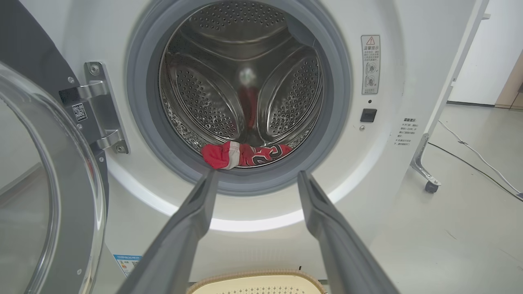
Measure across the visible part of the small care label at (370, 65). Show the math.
Real size ≈ 8.0 cm
Edges: (370, 35), (371, 94)
Size in the image = √((371 - 370)² + (94 - 35)²) = 59 px
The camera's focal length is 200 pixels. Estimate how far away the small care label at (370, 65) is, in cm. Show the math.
Distance = focal length × real size / size in the image = 200 × 8.0 / 59 = 27.1 cm
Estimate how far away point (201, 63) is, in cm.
57.1
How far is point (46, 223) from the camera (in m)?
0.191
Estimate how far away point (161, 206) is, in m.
0.356
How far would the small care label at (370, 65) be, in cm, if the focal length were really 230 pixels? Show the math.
Distance = focal length × real size / size in the image = 230 × 8.0 / 59 = 31.2 cm
